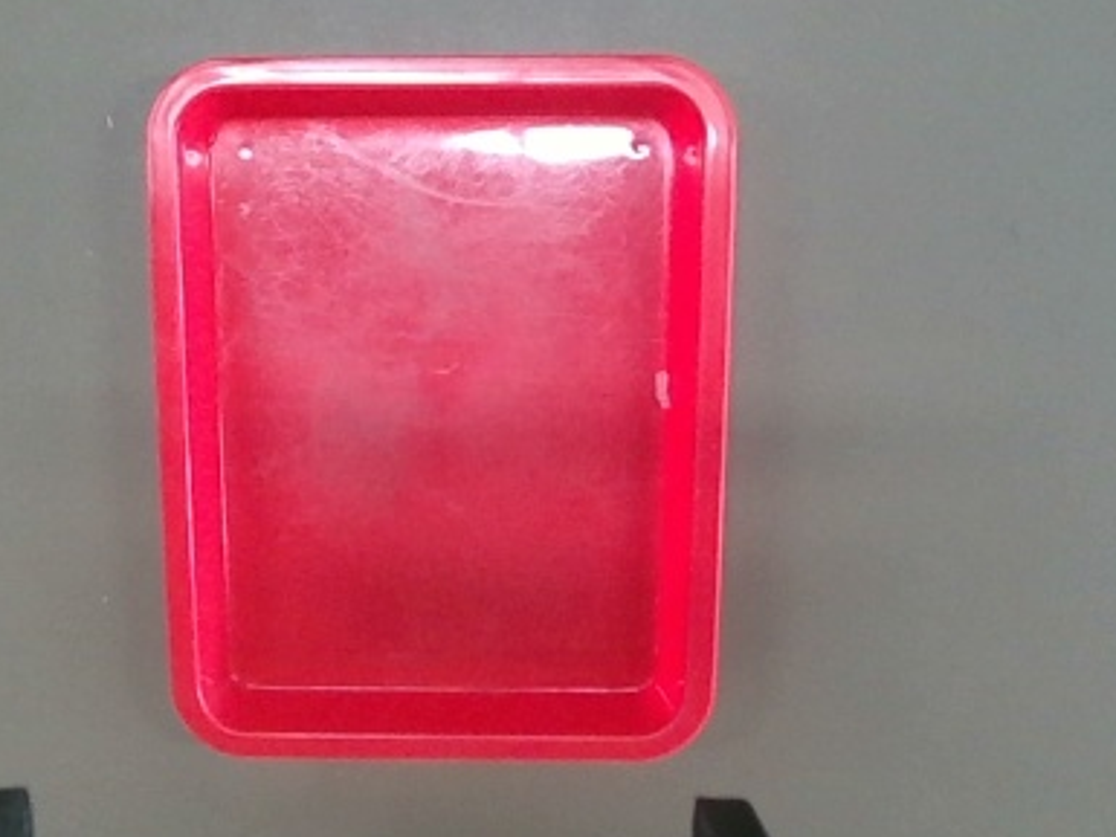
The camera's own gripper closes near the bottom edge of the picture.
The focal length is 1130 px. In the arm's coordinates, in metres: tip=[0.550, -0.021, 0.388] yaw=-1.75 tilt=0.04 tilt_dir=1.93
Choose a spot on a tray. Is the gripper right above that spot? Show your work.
Tray: pixel (444, 299)
Spot straight below the gripper: (447, 423)
Offset right in the image ≈ -0.001 m
Offset up in the image ≈ 0.061 m
Image right, in the arm's axes = (cos(yaw), sin(yaw)) = (cos(-1.75), sin(-1.75)) = (-0.178, -0.984)
Image up, in the arm's axes = (-sin(yaw), cos(yaw)) = (0.984, -0.178)
Move = offset right × image right + offset up × image up = -0.001 × (-0.178, -0.984) + 0.061 × (0.984, -0.178) = (0.060, -0.010) m
Goal = tip + move = (0.550, -0.021) + (0.060, -0.010) = (0.610, -0.031) m
Distance to move = √(0.060² + (-0.010)²) = 0.061 m
Lined up (within 0.02 m)? 0.061 ≥ 0.02, so no
